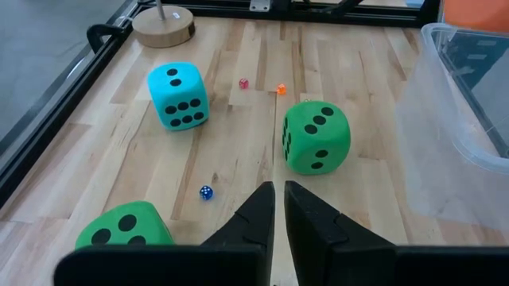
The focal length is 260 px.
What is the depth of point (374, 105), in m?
0.475
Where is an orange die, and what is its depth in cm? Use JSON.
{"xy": [281, 87], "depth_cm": 48.7}
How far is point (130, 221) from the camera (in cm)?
25.1
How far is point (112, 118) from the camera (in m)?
0.444
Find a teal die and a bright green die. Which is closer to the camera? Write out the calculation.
Teal die: at (176, 83), depth ~ 38.5 cm
Bright green die: at (315, 124), depth ~ 33.6 cm
Comparison: 33.6 < 38.5
Closer: bright green die
